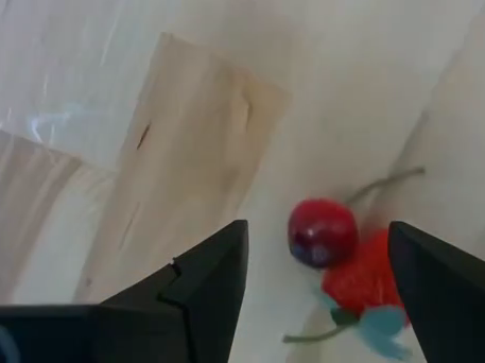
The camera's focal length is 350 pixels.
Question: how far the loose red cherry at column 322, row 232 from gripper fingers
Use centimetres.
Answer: 0.4

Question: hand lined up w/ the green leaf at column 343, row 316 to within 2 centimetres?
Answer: Nope.

